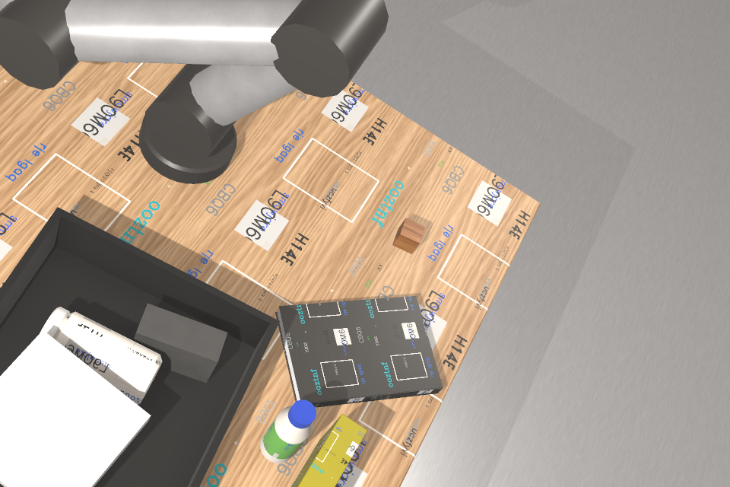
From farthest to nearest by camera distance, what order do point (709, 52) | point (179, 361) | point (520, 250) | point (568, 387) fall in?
point (709, 52) > point (520, 250) > point (568, 387) > point (179, 361)

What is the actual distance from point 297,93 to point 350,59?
43.7 centimetres

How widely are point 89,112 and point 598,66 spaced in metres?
1.917

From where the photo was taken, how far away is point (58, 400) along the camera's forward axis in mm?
1157

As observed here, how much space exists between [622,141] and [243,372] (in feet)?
6.054

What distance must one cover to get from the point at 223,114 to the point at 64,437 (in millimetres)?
444

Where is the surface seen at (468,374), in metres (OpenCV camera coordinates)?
(0.228, 0.288, 2.365)

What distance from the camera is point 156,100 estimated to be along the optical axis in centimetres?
135.9

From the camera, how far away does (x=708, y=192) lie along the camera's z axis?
2927 mm

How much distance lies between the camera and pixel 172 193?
1.437 meters

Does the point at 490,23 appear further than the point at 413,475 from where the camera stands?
Yes

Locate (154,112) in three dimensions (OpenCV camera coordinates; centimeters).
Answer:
(-26.9, -16.7, 137.1)

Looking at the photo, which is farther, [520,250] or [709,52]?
[709,52]

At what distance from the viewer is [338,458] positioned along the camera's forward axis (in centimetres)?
122.3

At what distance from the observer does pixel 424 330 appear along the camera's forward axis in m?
1.440

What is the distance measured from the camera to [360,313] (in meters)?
1.419

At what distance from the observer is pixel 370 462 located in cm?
133.6
